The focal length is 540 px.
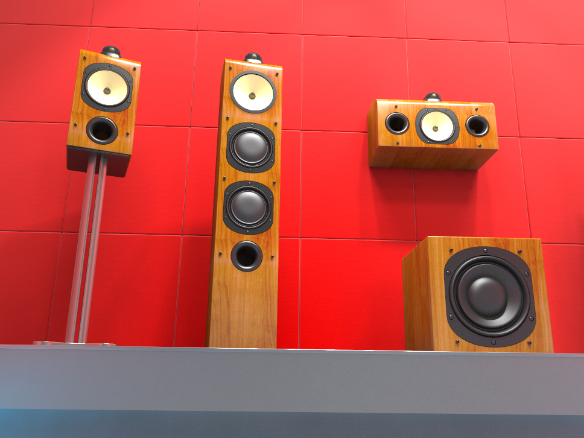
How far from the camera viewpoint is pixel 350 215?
7.58 ft

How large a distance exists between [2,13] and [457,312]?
242 centimetres

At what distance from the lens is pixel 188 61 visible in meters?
2.49

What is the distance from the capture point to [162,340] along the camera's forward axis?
7.01 feet

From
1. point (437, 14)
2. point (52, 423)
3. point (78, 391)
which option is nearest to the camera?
point (78, 391)

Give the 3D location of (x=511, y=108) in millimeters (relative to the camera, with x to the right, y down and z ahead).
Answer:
(1023, -512, 2483)

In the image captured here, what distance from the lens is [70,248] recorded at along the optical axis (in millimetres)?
2227

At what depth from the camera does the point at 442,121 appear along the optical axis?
7.25 feet

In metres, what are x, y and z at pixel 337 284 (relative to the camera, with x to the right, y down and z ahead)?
(0.19, 0.27, 2.22)

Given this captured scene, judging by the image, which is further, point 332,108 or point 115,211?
point 332,108

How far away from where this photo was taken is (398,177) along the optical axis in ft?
7.77

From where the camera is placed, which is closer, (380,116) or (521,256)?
(521,256)

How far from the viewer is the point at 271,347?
1.62 metres

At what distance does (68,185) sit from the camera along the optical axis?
2306 millimetres

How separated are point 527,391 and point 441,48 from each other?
1.74 m

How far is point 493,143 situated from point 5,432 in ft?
6.47

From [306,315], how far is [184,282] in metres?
0.52

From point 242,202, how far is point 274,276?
0.26 m

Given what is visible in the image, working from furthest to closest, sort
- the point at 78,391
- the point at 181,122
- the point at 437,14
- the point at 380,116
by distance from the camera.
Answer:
the point at 437,14, the point at 181,122, the point at 380,116, the point at 78,391

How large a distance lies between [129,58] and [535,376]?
6.93 ft

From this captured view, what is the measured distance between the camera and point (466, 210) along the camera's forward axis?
91.9 inches

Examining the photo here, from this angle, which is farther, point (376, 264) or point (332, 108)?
point (332, 108)

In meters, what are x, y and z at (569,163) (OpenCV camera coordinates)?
(1.26, -0.25, 2.42)
